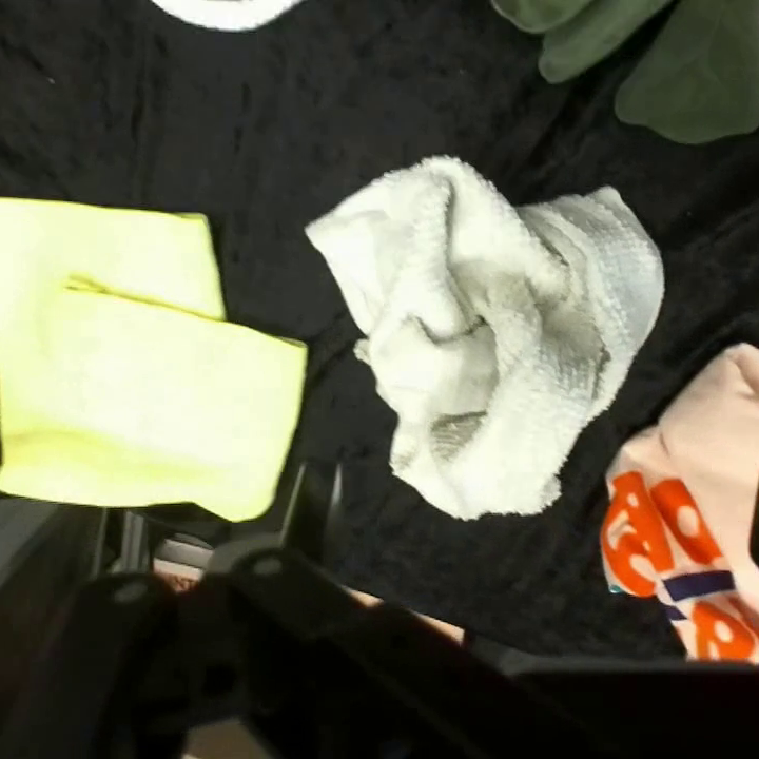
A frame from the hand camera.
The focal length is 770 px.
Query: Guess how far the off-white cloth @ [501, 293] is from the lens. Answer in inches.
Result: around 14.4 in
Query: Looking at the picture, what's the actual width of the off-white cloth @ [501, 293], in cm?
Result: around 14.9 cm
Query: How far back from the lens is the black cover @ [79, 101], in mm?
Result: around 421 mm
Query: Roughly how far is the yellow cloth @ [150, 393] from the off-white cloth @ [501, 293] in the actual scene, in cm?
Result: around 24.1 cm
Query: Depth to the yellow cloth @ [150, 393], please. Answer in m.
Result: around 0.483 m
